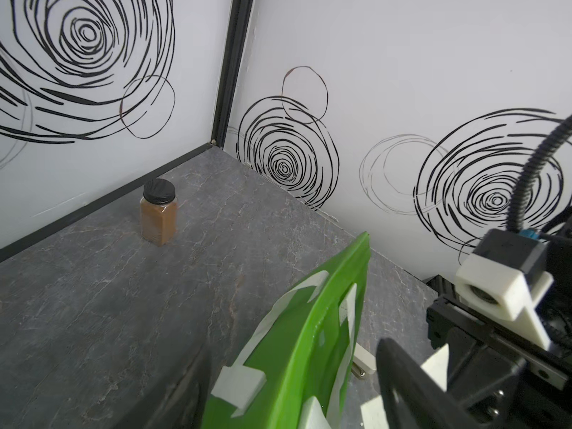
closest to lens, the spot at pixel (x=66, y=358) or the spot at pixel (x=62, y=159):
the spot at pixel (x=66, y=358)
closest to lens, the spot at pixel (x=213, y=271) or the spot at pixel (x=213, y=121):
the spot at pixel (x=213, y=271)
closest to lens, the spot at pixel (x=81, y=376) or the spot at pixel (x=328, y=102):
the spot at pixel (x=81, y=376)
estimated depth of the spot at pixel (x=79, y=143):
389 millimeters
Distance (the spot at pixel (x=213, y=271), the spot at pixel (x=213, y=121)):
421 millimeters
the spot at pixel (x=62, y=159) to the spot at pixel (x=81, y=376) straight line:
289 millimeters
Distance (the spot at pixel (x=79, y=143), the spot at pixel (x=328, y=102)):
477 millimeters
